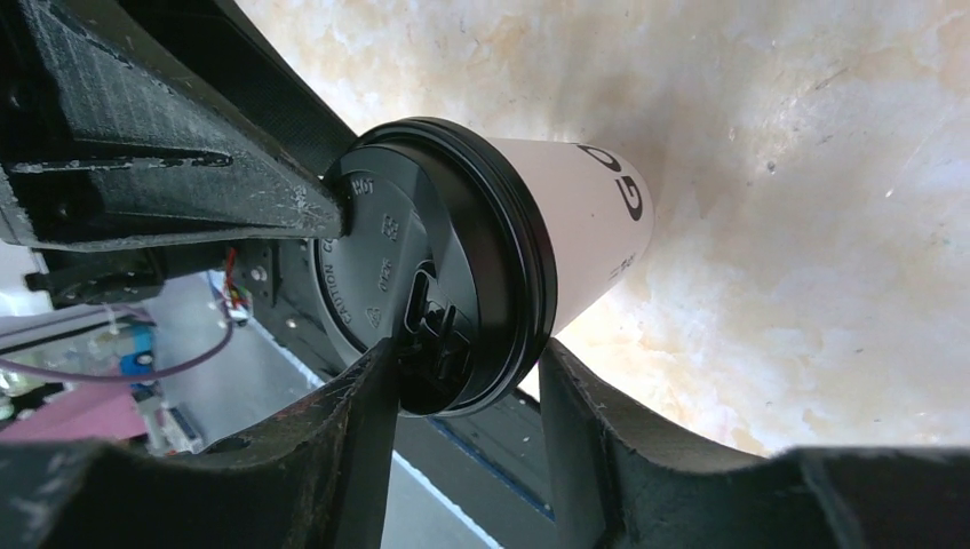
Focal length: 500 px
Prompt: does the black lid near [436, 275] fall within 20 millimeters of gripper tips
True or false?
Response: false

